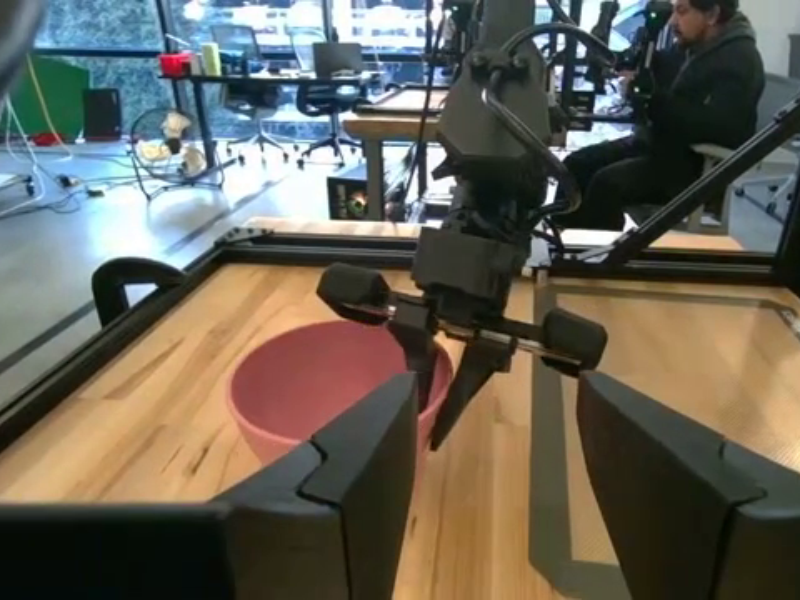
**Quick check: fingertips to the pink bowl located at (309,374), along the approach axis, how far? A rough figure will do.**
11 inches

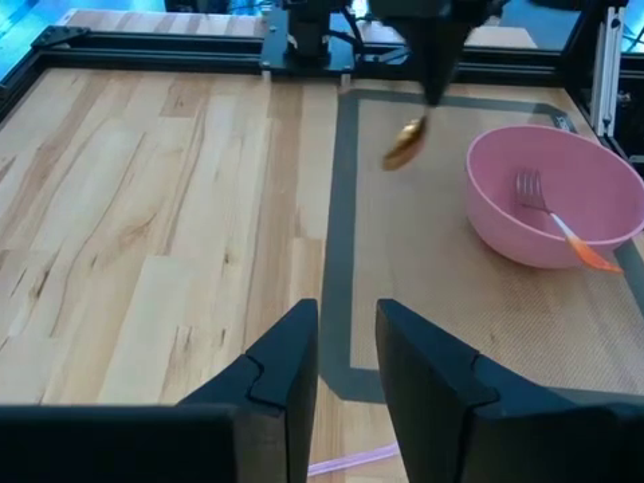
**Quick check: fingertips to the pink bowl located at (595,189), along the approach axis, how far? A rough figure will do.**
12 inches

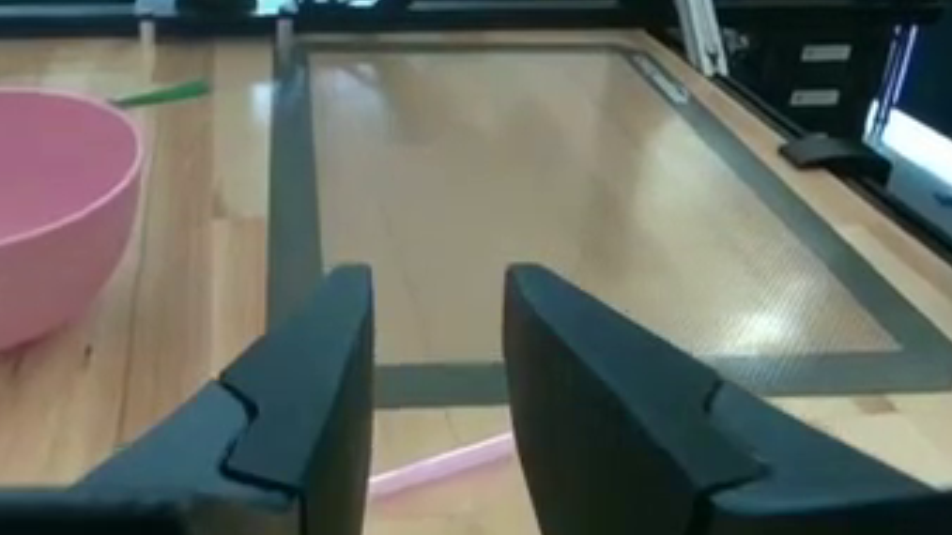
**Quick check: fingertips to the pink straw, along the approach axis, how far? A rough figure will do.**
7 inches

